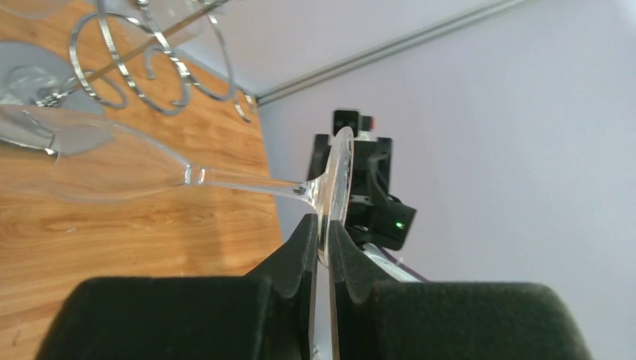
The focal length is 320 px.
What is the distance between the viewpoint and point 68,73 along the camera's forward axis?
1.379 feet

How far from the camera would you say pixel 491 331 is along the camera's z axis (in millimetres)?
30

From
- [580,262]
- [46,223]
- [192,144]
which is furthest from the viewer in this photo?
[580,262]

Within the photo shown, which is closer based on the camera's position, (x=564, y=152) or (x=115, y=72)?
(x=115, y=72)

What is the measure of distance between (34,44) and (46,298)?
12.20 inches

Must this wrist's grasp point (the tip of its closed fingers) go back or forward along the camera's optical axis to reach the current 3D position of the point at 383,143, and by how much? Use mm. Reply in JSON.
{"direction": "forward", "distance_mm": 291}

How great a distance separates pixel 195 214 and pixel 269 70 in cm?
45.8

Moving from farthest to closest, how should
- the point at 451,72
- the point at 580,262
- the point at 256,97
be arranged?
the point at 256,97
the point at 451,72
the point at 580,262

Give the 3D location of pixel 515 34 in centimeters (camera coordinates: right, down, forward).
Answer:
(45.2, -35.0, 75.5)

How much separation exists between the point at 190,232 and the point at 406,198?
0.516 meters

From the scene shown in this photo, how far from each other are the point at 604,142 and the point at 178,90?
887mm

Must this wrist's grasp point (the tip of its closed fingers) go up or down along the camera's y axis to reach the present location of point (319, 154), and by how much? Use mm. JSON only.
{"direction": "up", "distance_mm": 54}

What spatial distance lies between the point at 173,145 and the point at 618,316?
93.4 cm

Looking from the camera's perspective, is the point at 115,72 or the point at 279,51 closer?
the point at 115,72

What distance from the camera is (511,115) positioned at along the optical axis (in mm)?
748

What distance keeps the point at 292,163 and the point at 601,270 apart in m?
0.763

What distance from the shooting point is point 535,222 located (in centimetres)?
71.5

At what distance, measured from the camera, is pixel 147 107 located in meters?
0.546

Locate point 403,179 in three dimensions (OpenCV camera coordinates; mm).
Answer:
(204, -10, 833)

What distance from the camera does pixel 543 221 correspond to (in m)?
0.710

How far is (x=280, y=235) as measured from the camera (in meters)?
0.856

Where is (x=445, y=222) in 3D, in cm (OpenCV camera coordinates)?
(29.7, 9.5, 78.7)

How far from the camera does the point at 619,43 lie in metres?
0.679

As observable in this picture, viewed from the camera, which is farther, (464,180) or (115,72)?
(464,180)

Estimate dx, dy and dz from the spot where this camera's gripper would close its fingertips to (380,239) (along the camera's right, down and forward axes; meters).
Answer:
(0.087, 0.067, 0.344)

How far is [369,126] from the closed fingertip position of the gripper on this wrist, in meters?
0.359

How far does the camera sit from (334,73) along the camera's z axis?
0.908m
